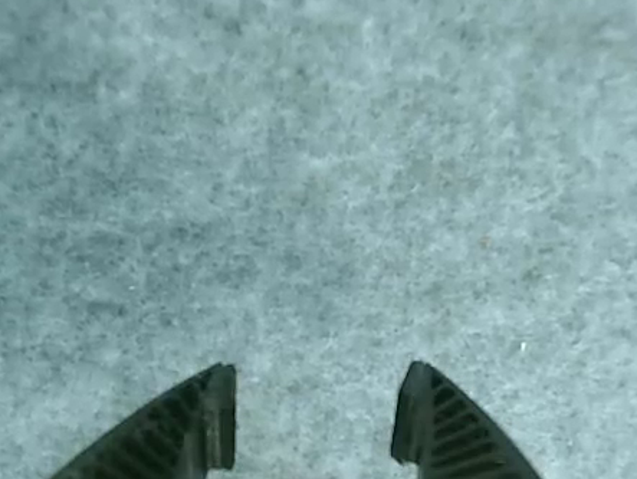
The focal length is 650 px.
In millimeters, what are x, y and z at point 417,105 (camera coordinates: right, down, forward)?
(20, -28, 137)

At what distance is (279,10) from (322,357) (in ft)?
0.241

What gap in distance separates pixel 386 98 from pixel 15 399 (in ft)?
0.340

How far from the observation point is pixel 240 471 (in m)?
0.145

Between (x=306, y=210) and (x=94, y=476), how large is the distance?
6.9 cm

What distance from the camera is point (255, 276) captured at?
5.49 inches

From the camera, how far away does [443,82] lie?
0.136 meters

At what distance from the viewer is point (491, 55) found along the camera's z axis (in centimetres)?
13.6

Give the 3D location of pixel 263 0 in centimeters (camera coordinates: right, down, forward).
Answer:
(-1.1, -4.8, 13.2)

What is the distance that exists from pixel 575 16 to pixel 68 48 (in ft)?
0.337

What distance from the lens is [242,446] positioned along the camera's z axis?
14.5 centimetres

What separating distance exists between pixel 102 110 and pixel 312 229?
0.164ft

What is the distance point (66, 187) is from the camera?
0.440 ft

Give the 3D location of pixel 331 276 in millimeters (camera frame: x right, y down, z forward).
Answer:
(3, 8, 141)

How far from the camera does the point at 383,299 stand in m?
0.142

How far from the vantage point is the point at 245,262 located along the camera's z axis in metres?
0.139

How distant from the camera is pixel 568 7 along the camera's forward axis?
0.136 m

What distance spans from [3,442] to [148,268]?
52 mm
